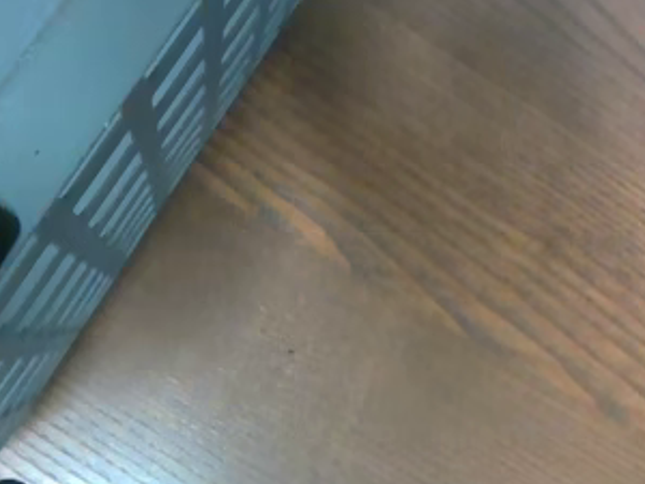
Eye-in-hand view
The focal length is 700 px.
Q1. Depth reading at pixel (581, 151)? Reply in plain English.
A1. From the lens, pixel (581, 151) is about 41.4 centimeters away.

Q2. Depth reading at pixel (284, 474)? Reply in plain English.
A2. From the lens, pixel (284, 474) is about 36.5 centimeters away.

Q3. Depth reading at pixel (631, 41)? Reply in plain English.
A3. From the lens, pixel (631, 41) is about 43.1 centimeters away.

